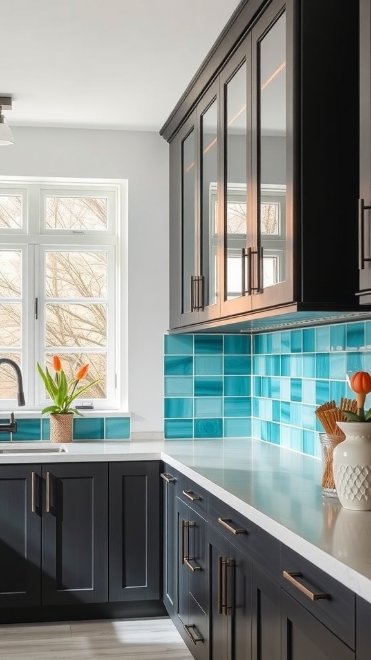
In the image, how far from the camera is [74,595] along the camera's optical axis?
3715 mm

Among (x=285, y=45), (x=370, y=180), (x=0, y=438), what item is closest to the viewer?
(x=370, y=180)

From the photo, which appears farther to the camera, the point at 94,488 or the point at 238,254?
the point at 94,488

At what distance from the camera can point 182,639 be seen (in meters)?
3.50

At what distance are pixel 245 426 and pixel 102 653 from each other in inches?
57.3

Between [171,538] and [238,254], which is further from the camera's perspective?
[171,538]

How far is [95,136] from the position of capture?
14.3 feet

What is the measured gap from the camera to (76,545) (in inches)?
147

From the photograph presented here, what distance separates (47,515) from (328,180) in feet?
7.14

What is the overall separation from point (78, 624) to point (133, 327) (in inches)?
60.1

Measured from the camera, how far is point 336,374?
10.1 feet

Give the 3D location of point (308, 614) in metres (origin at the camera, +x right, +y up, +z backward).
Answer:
(0.27, -0.61, -1.74)

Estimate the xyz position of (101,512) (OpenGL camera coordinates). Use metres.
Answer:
(-0.39, -0.84, -3.74)

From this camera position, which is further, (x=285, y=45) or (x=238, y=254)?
(x=238, y=254)

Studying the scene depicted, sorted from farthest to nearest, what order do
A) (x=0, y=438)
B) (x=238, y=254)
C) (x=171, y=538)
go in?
(x=0, y=438), (x=171, y=538), (x=238, y=254)

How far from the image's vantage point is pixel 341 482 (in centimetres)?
211

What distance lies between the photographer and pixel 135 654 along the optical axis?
3.34m

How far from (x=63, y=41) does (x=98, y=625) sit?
2543mm

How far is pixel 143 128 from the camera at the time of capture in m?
4.37

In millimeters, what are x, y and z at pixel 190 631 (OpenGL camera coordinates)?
(19, -1154, -3104)

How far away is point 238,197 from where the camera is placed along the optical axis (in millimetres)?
2902

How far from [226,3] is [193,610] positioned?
2.21 metres

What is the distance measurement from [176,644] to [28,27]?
2557 mm
